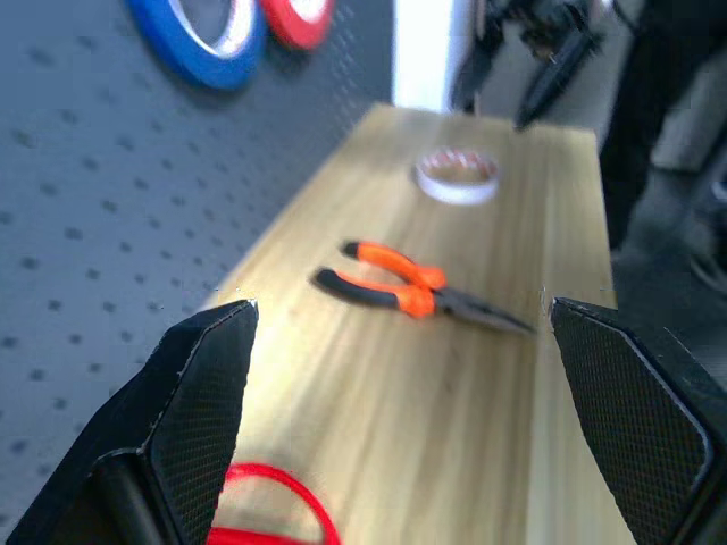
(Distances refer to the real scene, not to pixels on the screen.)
The estimated distance from the point at (125, 36) to the point at (392, 183) is twenty-eight centimetres.
Measured from the camera, the tape seen at (457, 177) is forty-seven centimetres away.
The depth of the point at (300, 207) is forty-three centimetres.
From the camera's viewpoint, the closer of the point at (286, 445) and the point at (307, 186) is the point at (286, 445).
Relative to the point at (125, 36), the point at (392, 183) is further back by twenty-four centimetres.
The point at (517, 402) appears at a camera distance of twenty-seven centimetres.
The distance between the lens and the point at (282, 142) is forty-three centimetres.
